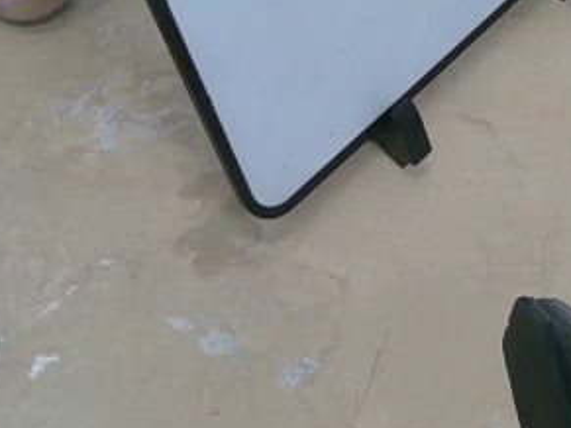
**camera distance: point (509, 258) less than point (299, 4)?**
no

**Let me check the distance from point (256, 427) to point (32, 401). Answer in inches.**
3.6

**what is distance of point (256, 427) to the camera
Answer in inches.**
14.0

**Check whether the distance from the camera to point (112, 203) is below 40in.**
yes

**What distance separates point (28, 364) from the camera? Answer in inches.**
13.9

**What's the camera's distance to point (32, 401)? Answer in inches.**
13.6

